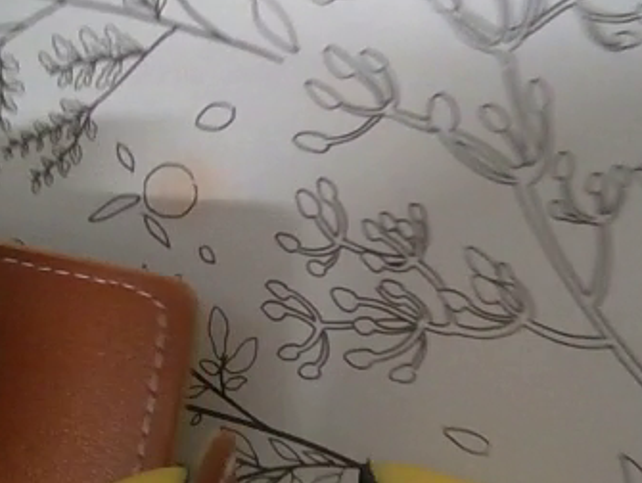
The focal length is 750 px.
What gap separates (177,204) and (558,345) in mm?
61

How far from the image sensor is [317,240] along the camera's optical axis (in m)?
0.115

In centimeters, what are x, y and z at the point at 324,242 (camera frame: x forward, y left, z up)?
(11.5, 0.0, 0.0)

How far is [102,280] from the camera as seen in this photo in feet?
0.348

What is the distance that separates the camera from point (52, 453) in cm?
10.6

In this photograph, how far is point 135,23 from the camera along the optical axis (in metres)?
0.118

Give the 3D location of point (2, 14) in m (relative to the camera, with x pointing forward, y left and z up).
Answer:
(0.122, 0.054, 0.038)

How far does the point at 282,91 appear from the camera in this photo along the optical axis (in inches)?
4.53

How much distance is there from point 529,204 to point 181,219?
5.3 centimetres

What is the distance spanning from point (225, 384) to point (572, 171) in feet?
0.199

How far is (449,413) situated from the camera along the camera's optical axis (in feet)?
0.368

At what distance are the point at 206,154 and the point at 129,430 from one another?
43mm

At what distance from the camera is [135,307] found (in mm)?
105

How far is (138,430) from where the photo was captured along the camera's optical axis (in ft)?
0.342

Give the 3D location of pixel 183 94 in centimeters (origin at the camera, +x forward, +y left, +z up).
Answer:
(11.7, 2.2, 2.3)

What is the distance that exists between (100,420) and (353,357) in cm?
3.8

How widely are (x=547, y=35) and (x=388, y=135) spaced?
0.088 ft

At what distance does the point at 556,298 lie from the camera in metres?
0.110
